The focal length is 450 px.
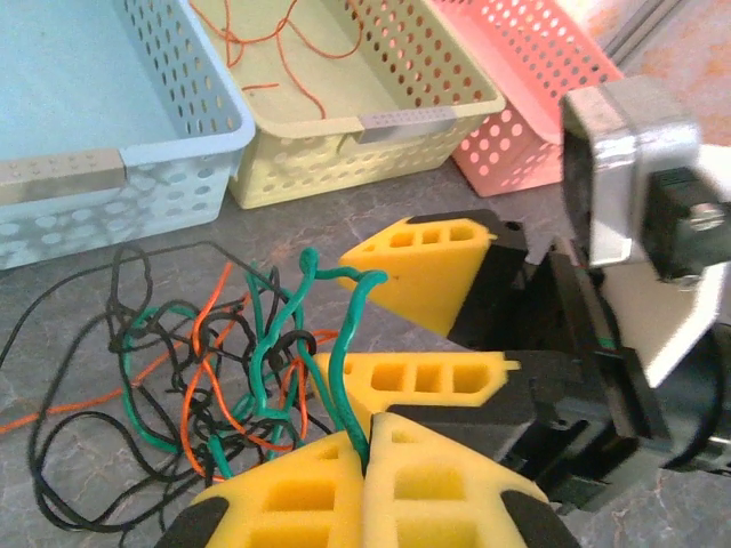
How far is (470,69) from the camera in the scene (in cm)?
35.1

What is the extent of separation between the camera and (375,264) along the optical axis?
18.2 cm

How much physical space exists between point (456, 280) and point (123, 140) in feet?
0.758

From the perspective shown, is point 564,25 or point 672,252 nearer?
point 672,252

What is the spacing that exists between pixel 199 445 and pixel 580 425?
16.9 cm

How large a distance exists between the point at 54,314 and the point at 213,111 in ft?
0.437

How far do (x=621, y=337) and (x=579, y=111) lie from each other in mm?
70

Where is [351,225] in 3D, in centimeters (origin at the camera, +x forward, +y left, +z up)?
(32.7, 0.6, 3.6)

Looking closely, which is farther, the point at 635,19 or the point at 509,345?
the point at 635,19

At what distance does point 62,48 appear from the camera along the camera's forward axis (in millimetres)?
301

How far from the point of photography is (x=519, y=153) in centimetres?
35.0

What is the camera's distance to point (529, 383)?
0.121 meters

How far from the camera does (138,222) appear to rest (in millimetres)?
239

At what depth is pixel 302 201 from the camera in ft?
1.051

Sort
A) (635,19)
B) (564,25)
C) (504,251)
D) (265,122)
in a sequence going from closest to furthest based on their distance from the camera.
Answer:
(504,251) < (265,122) < (564,25) < (635,19)

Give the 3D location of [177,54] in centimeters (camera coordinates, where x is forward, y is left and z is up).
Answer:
(26.9, 11.0, 13.3)

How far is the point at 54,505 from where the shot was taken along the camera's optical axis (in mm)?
186

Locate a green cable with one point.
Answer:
[345,344]
